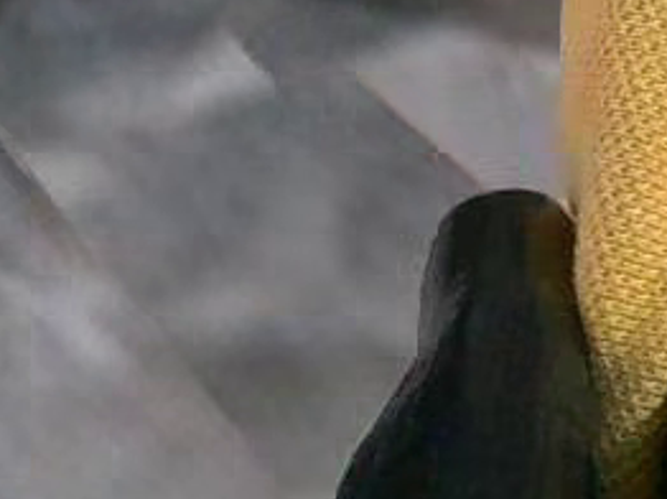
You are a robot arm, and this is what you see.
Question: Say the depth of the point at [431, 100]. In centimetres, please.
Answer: about 100.7 cm

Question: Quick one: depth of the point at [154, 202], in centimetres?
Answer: about 105.7 cm

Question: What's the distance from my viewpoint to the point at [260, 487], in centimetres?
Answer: about 89.7 cm

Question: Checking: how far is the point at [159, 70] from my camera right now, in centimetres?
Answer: about 114.3 cm

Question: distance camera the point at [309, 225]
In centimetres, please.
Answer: about 98.7 cm

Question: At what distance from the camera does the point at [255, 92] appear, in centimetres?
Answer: about 108.4 cm

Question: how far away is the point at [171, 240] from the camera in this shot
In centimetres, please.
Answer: about 102.8 cm

